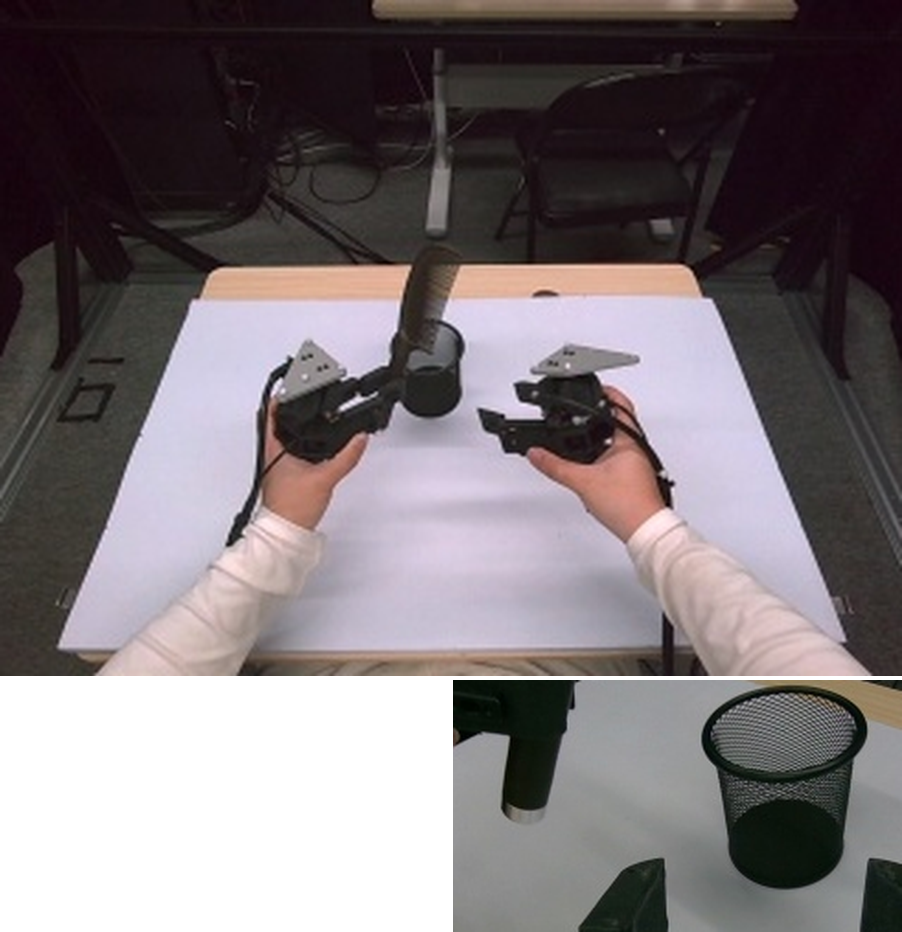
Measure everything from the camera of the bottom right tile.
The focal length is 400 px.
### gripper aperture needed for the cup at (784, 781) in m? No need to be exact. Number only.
0.07

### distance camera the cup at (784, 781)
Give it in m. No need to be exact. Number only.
0.19

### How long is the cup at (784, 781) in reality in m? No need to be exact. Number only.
0.13

